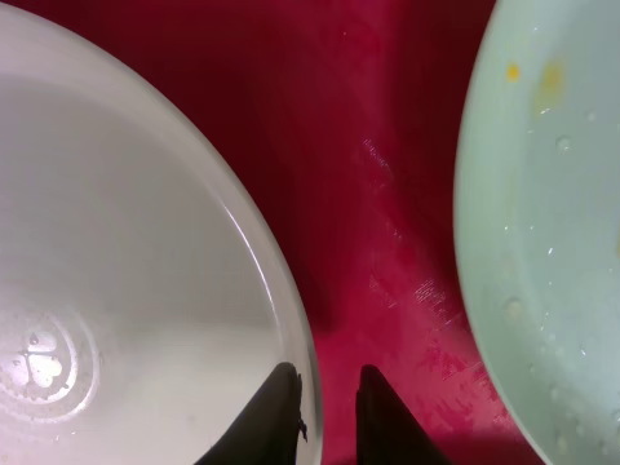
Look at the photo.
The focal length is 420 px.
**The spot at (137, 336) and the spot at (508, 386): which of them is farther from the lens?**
The spot at (137, 336).

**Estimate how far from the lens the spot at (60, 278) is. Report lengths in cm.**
11.9 cm.

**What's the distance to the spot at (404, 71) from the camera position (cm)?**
9.9 cm.

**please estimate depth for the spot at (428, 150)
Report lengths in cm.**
10.2 cm.

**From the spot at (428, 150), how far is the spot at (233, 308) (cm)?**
6.4 cm.

